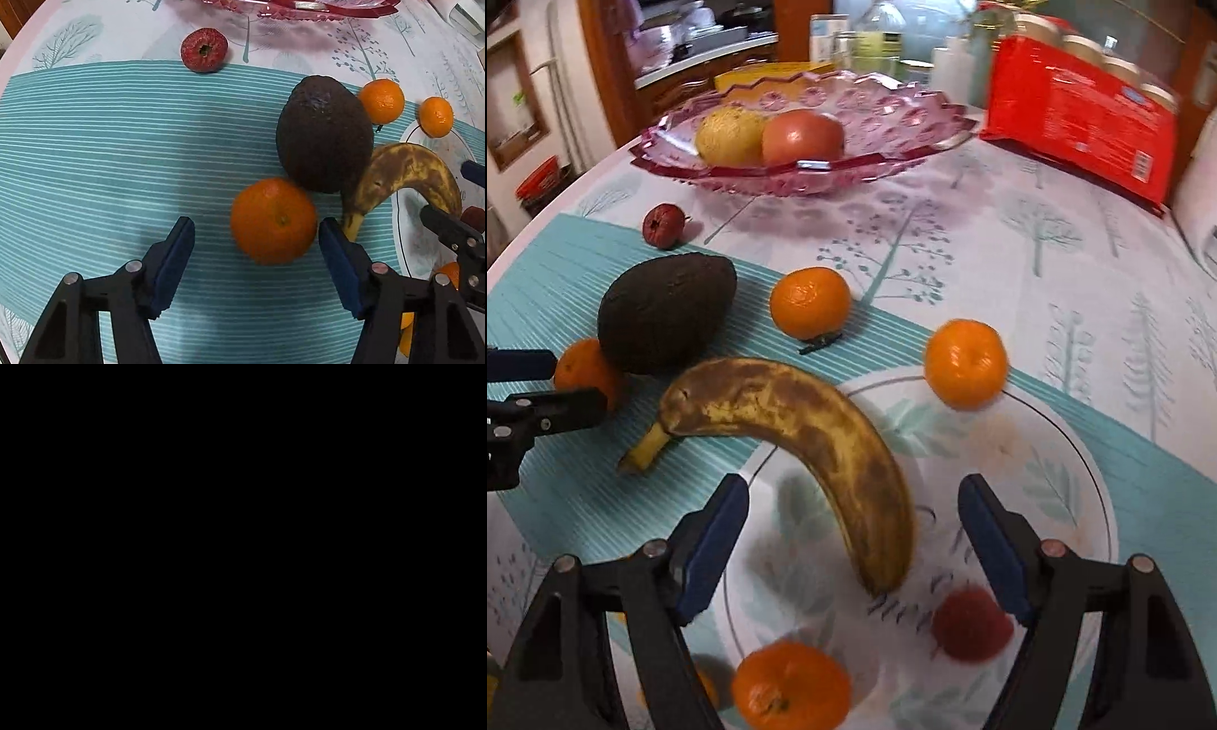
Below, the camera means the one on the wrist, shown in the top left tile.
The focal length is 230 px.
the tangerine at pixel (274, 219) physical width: 0.043 metres
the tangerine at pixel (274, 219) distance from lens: 0.103 metres
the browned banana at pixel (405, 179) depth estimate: 0.135 metres
